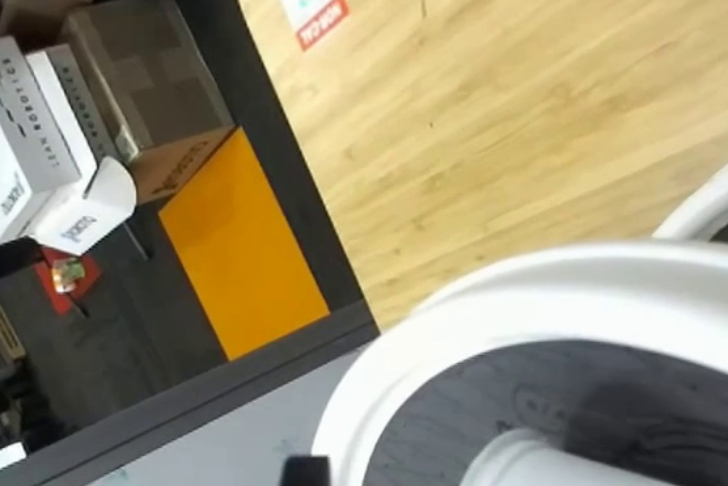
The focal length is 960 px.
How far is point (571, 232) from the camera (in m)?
0.43
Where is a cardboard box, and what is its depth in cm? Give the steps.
Position in the image: (157, 96)
Endpoints: (112, 1), (192, 173)
Span in the image = sqrt((192 - 112)^2 + (173 - 1)^2) = 190 px
Actual span ≈ 40.6 cm
Depth = focal length * actual span / span in the image = 960 * 40.6 / 190 = 205.1 cm
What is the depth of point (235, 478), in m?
1.03
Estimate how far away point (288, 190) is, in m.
2.12
